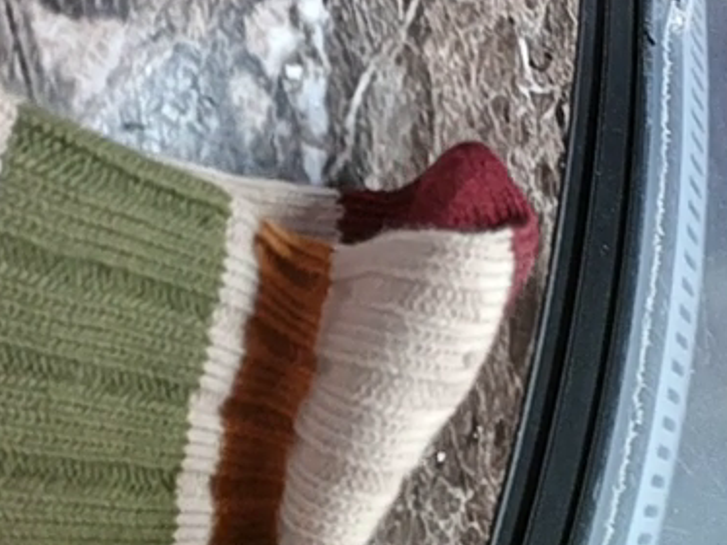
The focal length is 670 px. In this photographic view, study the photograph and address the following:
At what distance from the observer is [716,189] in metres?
0.285

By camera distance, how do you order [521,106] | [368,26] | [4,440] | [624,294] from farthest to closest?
1. [624,294]
2. [521,106]
3. [368,26]
4. [4,440]

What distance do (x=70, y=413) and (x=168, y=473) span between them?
1.6 centimetres

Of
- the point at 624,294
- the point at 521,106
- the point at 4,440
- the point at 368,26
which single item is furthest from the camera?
the point at 624,294

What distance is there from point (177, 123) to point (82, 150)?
0.072ft

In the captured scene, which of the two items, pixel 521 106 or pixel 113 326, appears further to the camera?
pixel 521 106

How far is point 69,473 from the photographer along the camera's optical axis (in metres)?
0.071

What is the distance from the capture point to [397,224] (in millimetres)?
99

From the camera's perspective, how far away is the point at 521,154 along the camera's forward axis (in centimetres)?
16.1

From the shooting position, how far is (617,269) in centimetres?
20.5

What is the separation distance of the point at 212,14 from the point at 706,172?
0.824 ft

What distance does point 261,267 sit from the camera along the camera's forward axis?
9.2 cm

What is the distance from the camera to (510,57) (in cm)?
15.9

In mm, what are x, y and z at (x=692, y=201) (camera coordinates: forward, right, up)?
(255, 138, 27)

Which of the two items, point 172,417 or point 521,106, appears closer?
point 172,417

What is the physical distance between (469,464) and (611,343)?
0.080m

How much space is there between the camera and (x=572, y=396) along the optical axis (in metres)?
0.179

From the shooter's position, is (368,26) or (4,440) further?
(368,26)

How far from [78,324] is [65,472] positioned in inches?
0.70

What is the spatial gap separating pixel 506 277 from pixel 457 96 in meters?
0.069

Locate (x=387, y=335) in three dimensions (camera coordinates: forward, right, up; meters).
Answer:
(0.083, 0.003, -0.008)

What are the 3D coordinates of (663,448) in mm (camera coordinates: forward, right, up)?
(231, 114, -67)

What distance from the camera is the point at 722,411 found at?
29.5 centimetres
